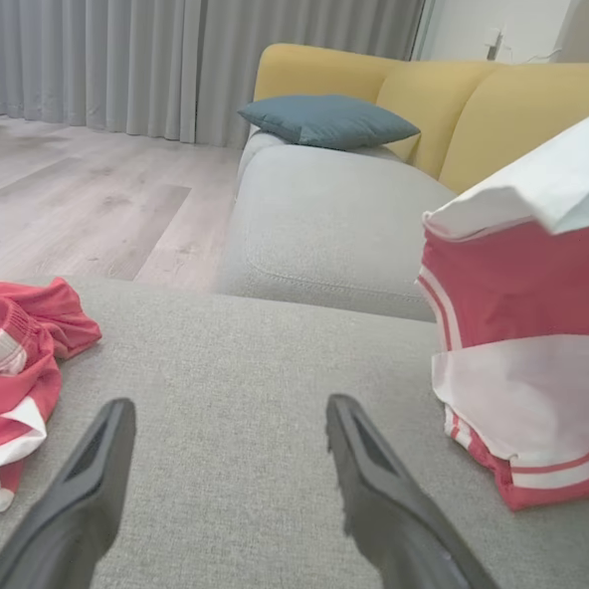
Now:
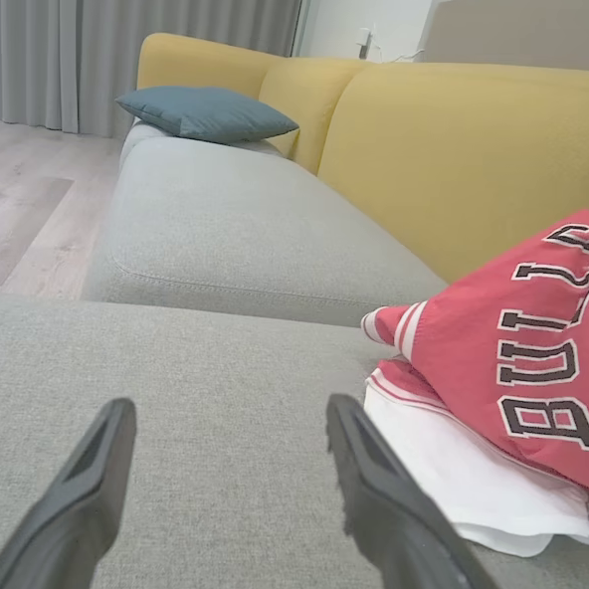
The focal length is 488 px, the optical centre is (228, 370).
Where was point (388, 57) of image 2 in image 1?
[520, 57]
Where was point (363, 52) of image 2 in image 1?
[492, 53]
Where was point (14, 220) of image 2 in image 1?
[139, 224]
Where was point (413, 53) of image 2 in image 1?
[549, 52]
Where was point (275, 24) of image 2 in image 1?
[395, 29]
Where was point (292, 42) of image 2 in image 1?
[412, 46]
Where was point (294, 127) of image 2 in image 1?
[415, 132]
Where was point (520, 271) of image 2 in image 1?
moved
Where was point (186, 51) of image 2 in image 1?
[305, 60]
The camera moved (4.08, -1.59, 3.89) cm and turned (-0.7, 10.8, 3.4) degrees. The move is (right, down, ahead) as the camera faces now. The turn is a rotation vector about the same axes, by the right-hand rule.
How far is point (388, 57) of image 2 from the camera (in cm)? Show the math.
Match in image 1: (520, 57)
Lens distortion: too large to triangulate
Estimated depth ≈ 184.7 cm
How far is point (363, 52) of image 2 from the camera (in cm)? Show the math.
Match in image 1: (492, 53)
Lens distortion: too large to triangulate
Estimated depth ≈ 207.7 cm
